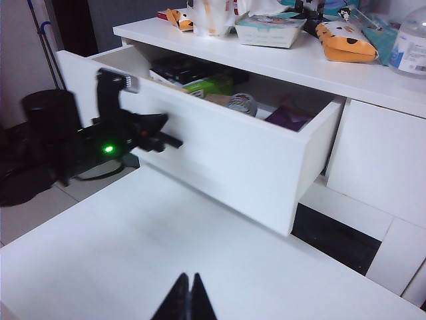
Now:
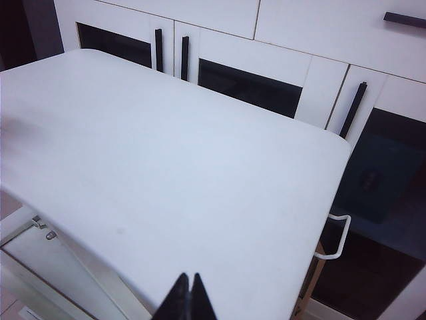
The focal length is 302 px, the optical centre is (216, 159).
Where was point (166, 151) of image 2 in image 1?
out of view
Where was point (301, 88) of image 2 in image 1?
[380, 242]
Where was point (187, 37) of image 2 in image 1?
hidden
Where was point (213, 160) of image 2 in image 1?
out of view
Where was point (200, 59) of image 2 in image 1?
hidden
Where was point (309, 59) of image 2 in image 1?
[391, 221]
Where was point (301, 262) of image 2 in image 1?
out of view
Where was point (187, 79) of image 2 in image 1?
hidden
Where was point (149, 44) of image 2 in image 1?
hidden
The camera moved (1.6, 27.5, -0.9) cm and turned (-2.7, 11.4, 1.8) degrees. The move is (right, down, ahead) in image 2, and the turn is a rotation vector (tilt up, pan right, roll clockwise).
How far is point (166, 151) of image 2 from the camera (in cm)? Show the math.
In image 1: out of view, so can't triangulate
Depth by eye: about 50.2 cm
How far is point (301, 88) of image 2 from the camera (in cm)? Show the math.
In image 1: (380, 242)
Lens distortion: small
With the camera's turn undone = (380, 242) rotated by (2.7, -11.4, -1.8) degrees = (310, 217)
Disparity in y = 217 - 88 = 129 px
Pixels from centre = 217 - 159 = 58 px
Depth = (focal length * move down - pixels from centre * move ahead) / disparity = (302 * 27.5 - 58 * (-0.9)) / 129 = (8305 - (-52.2)) / 129 = 8357.2 / 129 = 64.8 cm
